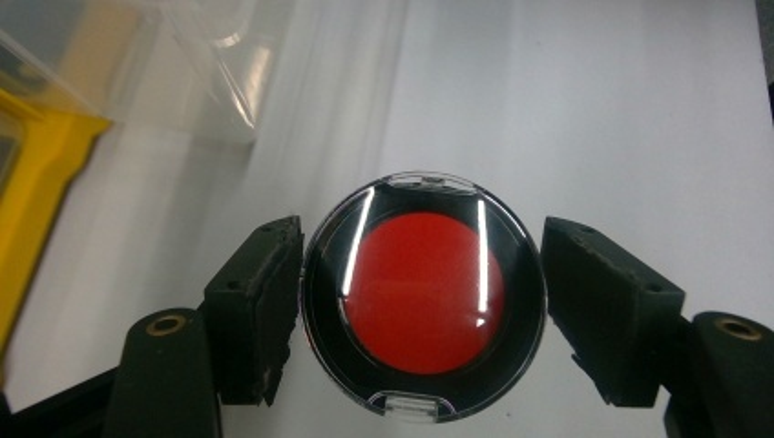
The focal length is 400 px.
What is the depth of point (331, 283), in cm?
8.6
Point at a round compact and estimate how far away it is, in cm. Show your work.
Position in the image: (422, 285)
Edge pixels: (302, 297), (544, 297)
Size in the image = 544 − 302 = 242 px
True size ≈ 5.2 cm
Depth = focal length × true size ÷ size in the image = 400 × 5.2 ÷ 242 = 8.6 cm
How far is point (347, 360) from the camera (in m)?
0.082
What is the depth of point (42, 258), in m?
0.182
